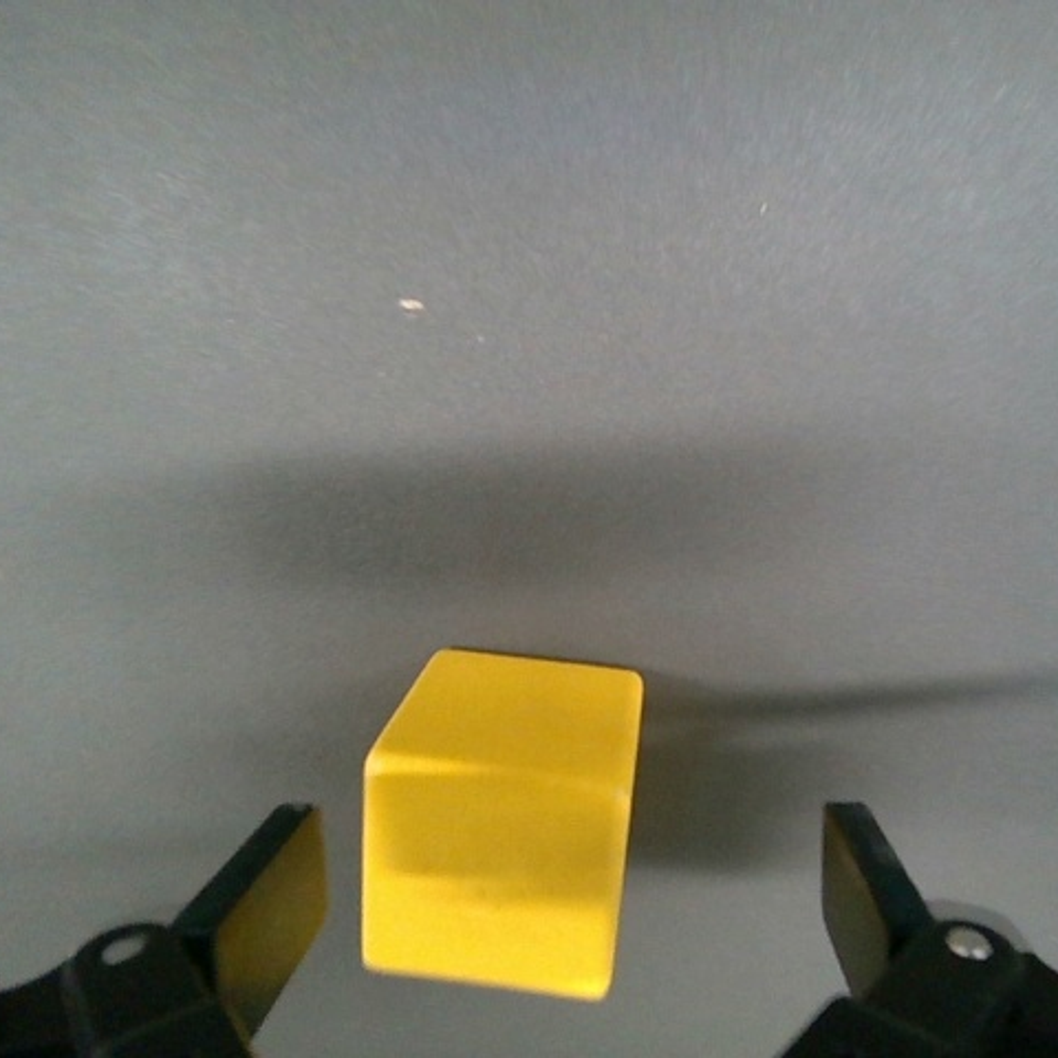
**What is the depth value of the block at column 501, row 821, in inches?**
About 5.9 in.

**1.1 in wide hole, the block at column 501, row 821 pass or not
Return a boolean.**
False

